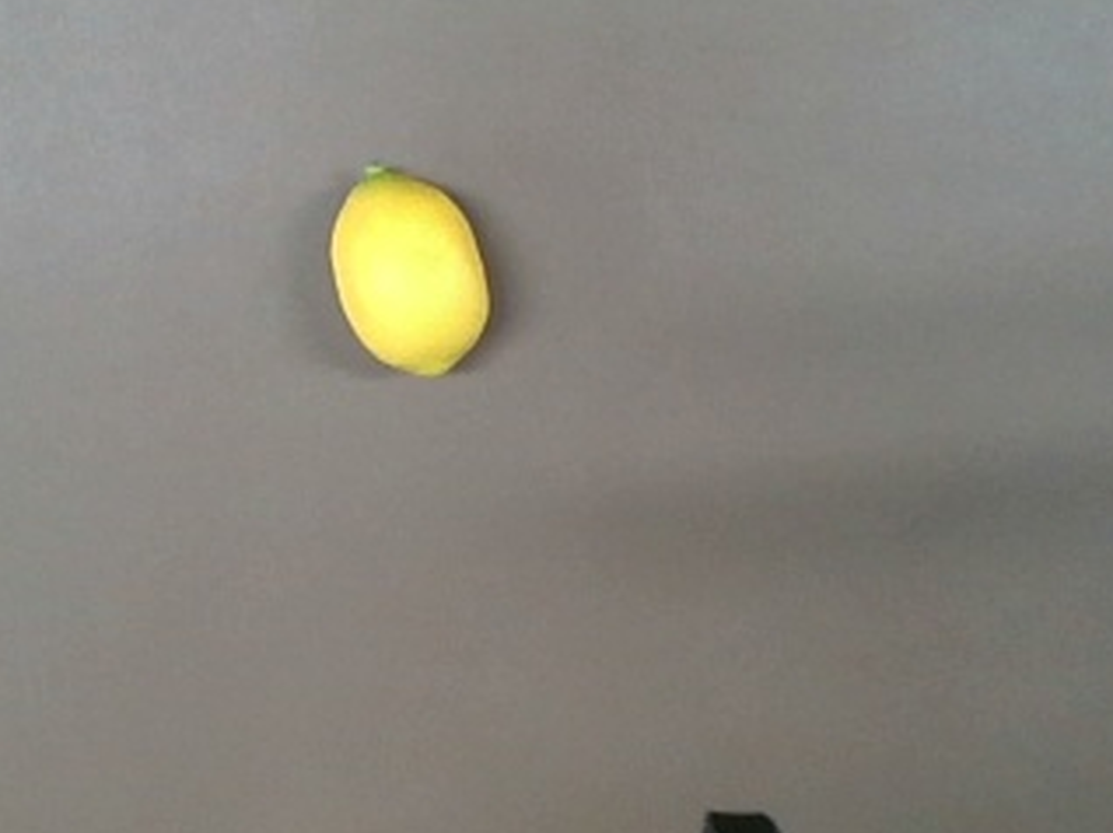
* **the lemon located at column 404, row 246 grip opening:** 60 mm
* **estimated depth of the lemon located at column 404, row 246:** 559 mm
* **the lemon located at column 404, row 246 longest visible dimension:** 91 mm
